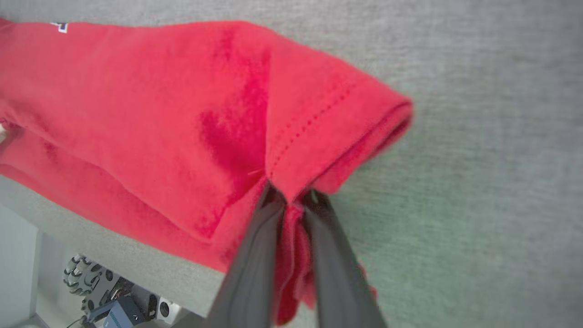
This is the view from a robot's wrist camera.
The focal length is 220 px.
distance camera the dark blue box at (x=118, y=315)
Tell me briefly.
Measured from the camera, the dark blue box at (x=118, y=315) is 42.1 centimetres away.
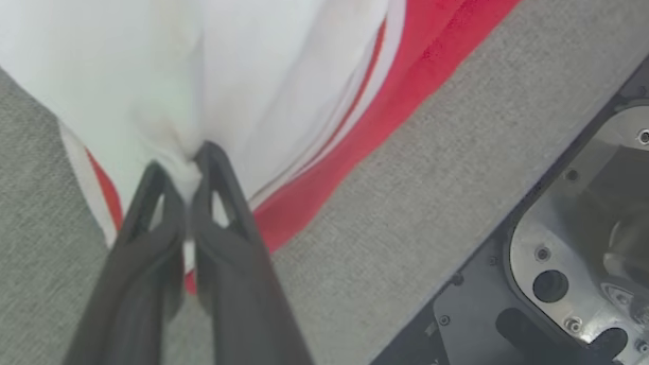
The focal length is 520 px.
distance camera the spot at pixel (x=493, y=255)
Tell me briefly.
Measured from the camera, the spot at pixel (x=493, y=255) is 42.3 centimetres away.
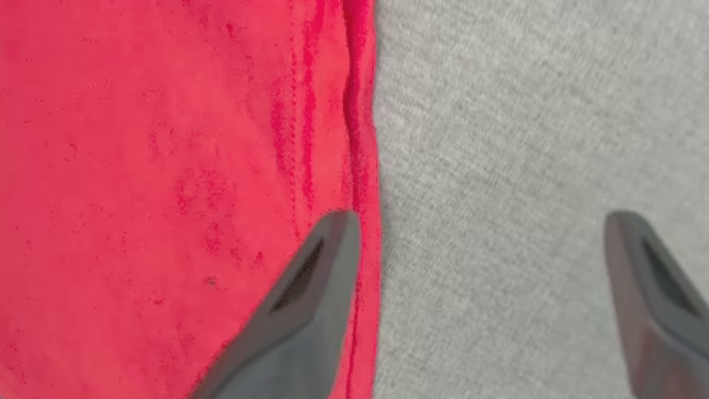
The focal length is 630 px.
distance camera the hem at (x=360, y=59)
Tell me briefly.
Measured from the camera, the hem at (x=360, y=59) is 18.7 centimetres away.
